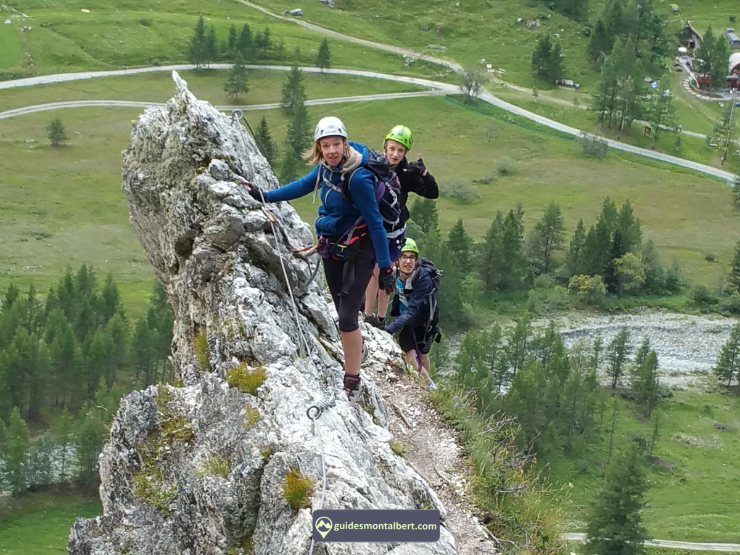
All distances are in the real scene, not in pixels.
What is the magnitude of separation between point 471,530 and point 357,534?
5088mm

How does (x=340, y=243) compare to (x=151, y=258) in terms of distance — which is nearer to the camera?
(x=340, y=243)

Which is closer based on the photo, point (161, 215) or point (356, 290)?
point (356, 290)

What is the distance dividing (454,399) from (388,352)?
2083 mm

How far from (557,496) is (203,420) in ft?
25.9

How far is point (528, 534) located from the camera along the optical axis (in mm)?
18617

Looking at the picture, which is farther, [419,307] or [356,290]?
[419,307]

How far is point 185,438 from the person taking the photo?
16.3 metres

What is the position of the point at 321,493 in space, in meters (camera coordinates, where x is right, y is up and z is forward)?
(-0.62, -2.77, 13.87)

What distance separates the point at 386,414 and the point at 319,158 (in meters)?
6.14

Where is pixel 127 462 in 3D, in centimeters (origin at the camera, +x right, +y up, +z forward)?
(-372, -283, 1660)

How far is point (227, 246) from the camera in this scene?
59.8ft

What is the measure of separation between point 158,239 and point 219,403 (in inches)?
246

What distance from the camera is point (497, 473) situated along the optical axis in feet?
65.5

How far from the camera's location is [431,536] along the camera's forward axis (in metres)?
14.8

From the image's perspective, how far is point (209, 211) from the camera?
18820mm

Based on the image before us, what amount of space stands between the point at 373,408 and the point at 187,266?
4153 millimetres

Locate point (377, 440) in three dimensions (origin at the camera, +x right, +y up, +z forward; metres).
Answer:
(0.12, -2.63, 17.48)

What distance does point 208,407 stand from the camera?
645 inches

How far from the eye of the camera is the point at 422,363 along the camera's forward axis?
24.8 m

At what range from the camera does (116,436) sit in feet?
55.4
